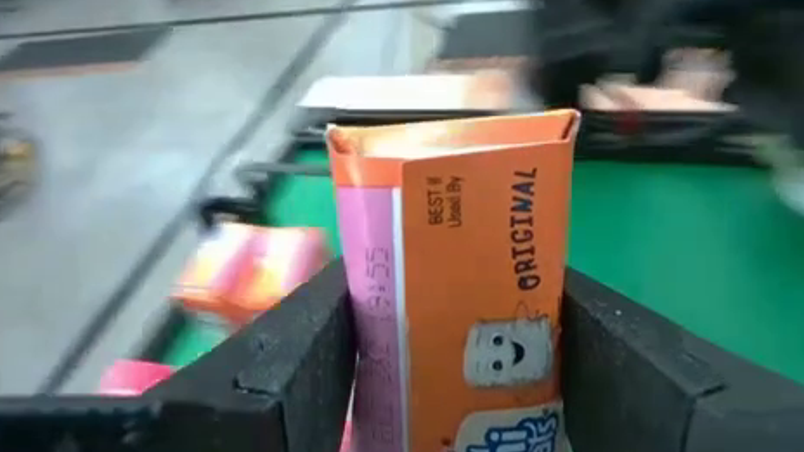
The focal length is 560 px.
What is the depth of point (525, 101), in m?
0.72
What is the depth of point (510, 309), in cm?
8.7
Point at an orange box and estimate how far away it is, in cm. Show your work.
Position in the image: (465, 300)
Endpoints: (352, 299), (562, 299)
Apparent size = 562 - 352 = 210 px
Real size ≈ 3.3 cm
Depth = focal length · real size / apparent size = 560 · 3.3 / 210 = 8.8 cm
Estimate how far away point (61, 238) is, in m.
2.31
